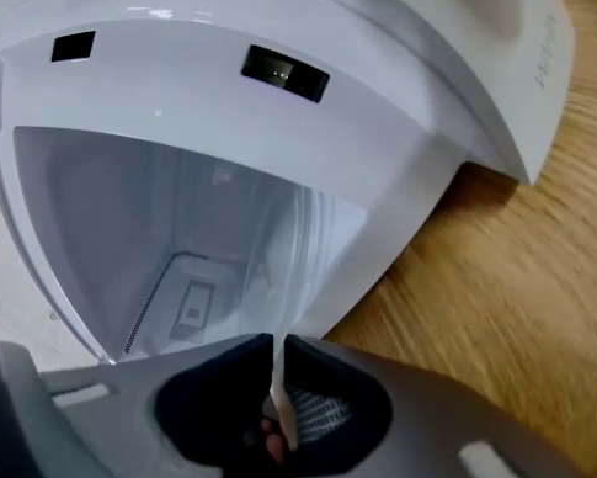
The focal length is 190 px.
Q: Can you tell me which is farther away, point (134, 307) or point (389, 116)? Tell me briefly.
A: I think point (134, 307).
Q: Camera distance of point (403, 164)? Tell me briefly.
A: I'd say 67 millimeters.
Q: How far are point (342, 176) and point (134, 307) from each other? Tell me briefly.
A: That's roughly 349 millimeters.
Q: Report the depth value at point (342, 176). Tell me briefly.
A: It's about 67 millimeters away.
Q: distance from camera to point (356, 211)? Tell me briefly.
A: About 84 millimeters from the camera.
Q: How far from the camera would you say point (176, 264) is? Tell me briefly.
A: The camera is 363 millimeters from point (176, 264).
